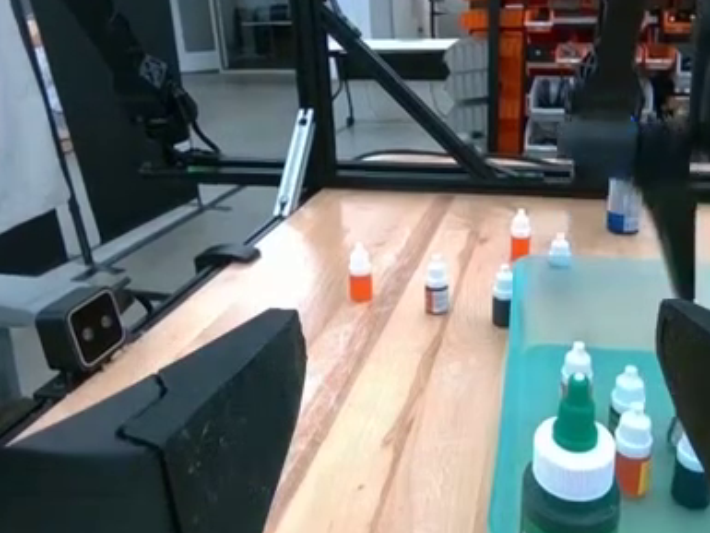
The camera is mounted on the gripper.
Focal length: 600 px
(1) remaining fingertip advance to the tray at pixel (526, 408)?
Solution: Close to 20.6 cm.
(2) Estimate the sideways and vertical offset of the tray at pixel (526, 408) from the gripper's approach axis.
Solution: You'd move 5.2 cm right and 18.0 cm down.
